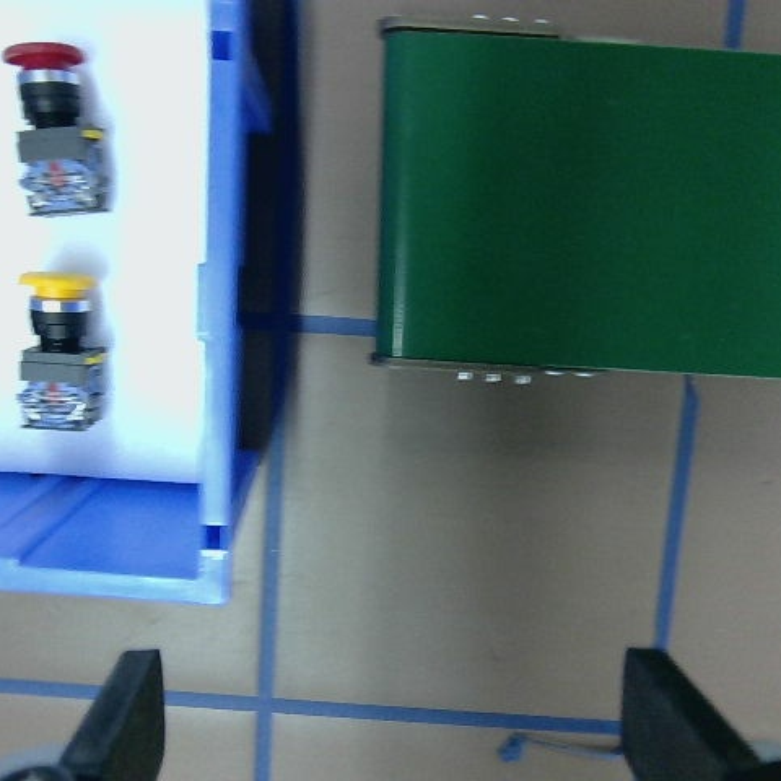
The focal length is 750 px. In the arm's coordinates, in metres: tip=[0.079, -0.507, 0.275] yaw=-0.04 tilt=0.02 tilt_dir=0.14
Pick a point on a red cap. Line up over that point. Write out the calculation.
Red cap: at (28, 56)
Spot straight below the gripper: (358, 437)
Gap right in the image ≈ -0.152 m
Gap up in the image ≈ 0.194 m
Image right, in the arm's axes = (cos(yaw), sin(yaw)) = (cos(-0.04), sin(-0.04)) = (0.999, -0.040)
Image up, in the arm's axes = (-sin(yaw), cos(yaw)) = (0.040, 0.999)
Move = gap right · image right + gap up · image up = -0.152 · (0.999, -0.040) + 0.194 · (0.040, 0.999) = (-0.144, 0.200) m
Target = tip + move = (0.079, -0.507) + (-0.144, 0.200) = (-0.065, -0.307) m
Distance to move = √((-0.144)² + 0.200²) = 0.246 m
Lined up to begin with (within 0.02 m)? 0.246 ≥ 0.02, so no
